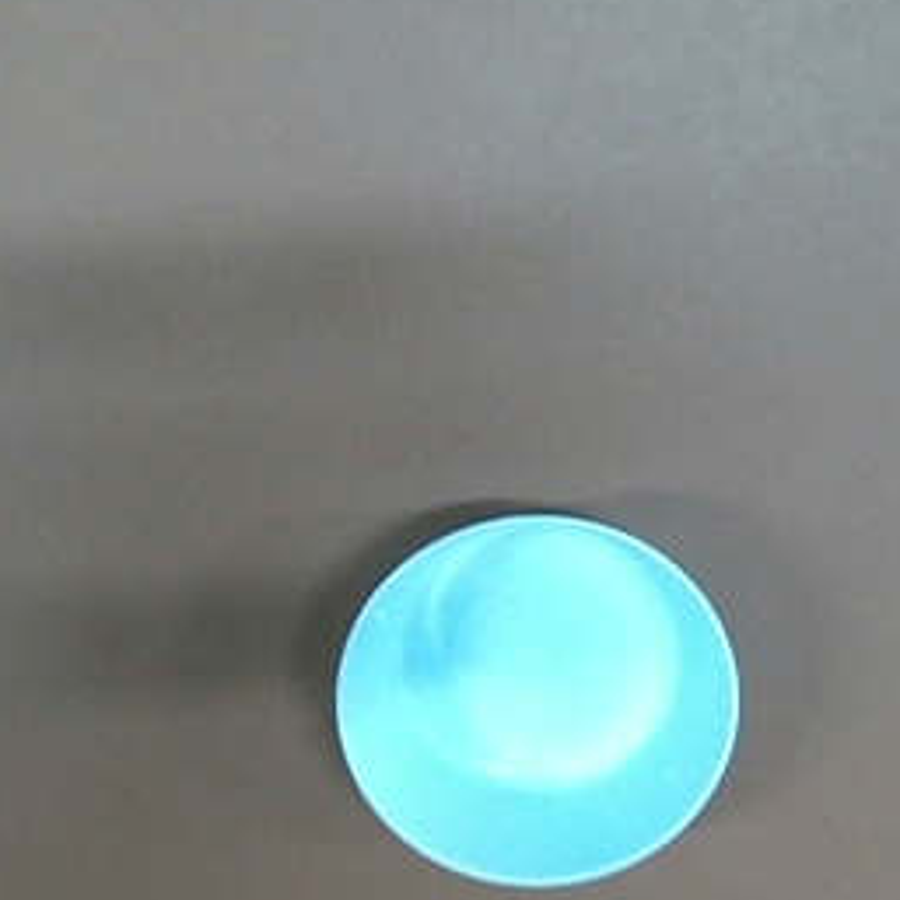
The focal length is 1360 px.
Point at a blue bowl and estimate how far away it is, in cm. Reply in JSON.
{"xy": [537, 681], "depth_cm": 44.8}
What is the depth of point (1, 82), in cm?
39.8
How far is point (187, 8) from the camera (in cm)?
38.8
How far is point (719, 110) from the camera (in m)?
0.39
